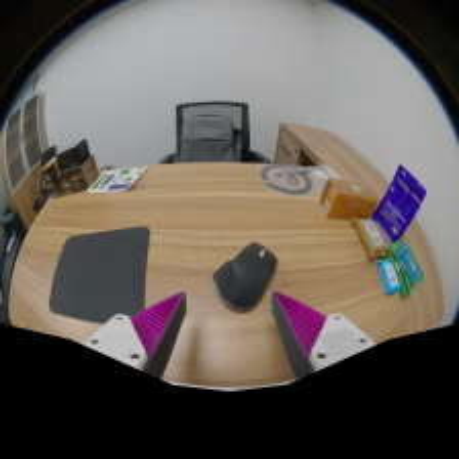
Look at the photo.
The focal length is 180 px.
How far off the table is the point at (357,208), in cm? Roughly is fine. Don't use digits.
Four centimetres
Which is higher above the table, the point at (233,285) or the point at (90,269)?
The point at (233,285)
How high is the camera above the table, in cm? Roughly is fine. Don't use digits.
Twenty-six centimetres
